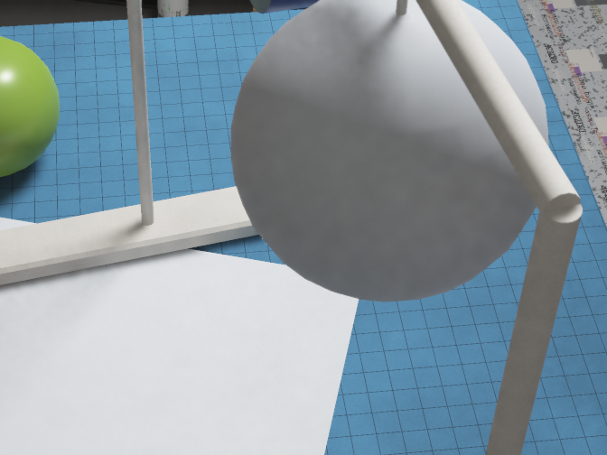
Please report the distance between the lens and the ball @ (378, 152). In inches, please. Reply in plain English. Answer: The ball @ (378, 152) has a depth from the camera of 10.4in.
Depth of point (225, 277) from the viewer (inches)? Reply in plain English. Answer: The camera is separated from point (225, 277) by 28.2in.
Between point (565, 135) and point (517, 76), which is nearer the lens? Reply in plain English. Answer: In the depth comparison of point (517, 76) and point (565, 135), the closer one is point (517, 76).
Work out how far point (225, 277) is from point (359, 57). In inches, please. Reply in plain English. Answer: The segment joining point (225, 277) and point (359, 57) has a length of 17.8in.
Who's farther from the camera here, point (142, 91) or point (359, 57)? Reply in plain English. Answer: Measured from the camera, the farther of point (142, 91) and point (359, 57) is point (142, 91).
